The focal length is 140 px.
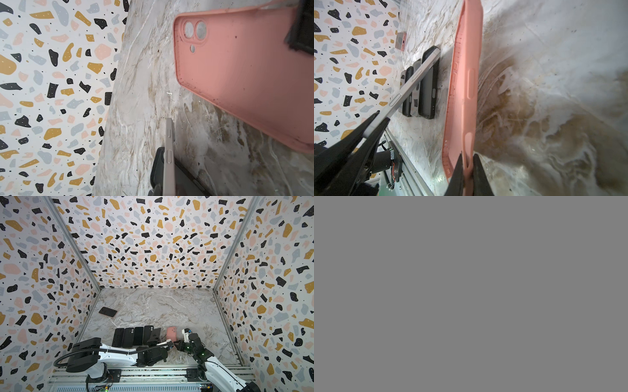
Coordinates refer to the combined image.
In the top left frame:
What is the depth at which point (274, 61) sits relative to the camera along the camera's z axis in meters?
0.094

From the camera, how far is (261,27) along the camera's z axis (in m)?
0.096

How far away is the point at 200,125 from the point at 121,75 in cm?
40.7

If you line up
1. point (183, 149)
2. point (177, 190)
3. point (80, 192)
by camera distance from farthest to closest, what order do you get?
point (80, 192) > point (183, 149) > point (177, 190)

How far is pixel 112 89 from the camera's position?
614mm

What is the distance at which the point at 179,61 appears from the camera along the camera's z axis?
0.596 feet

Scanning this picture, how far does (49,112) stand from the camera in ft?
1.871

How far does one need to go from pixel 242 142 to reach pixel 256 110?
0.049m

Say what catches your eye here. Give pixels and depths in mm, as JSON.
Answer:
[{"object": "phone", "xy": [169, 154], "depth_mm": 112}]

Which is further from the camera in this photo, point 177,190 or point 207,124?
point 207,124

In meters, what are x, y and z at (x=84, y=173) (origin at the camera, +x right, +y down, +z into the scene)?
(-0.340, 0.337, 0.681)

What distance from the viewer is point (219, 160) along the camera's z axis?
6.24 inches

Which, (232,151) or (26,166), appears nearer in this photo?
(232,151)

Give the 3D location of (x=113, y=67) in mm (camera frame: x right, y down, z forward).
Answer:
(-176, -116, 629)

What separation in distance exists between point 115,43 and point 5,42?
1.037 ft

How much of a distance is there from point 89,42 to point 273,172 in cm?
62.8

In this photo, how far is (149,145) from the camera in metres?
0.301

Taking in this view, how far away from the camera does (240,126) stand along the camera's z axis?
5.73 inches
